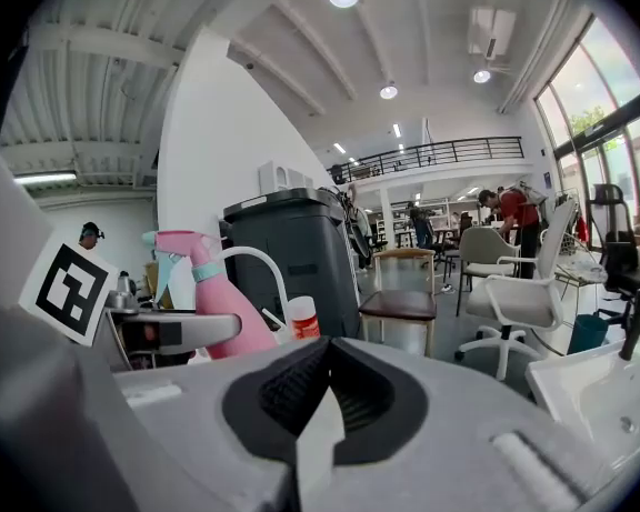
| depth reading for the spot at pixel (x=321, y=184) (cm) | 332 |
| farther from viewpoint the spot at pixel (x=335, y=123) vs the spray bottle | spot at pixel (x=335, y=123) |
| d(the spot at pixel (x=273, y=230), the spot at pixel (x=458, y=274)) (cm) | 290 |
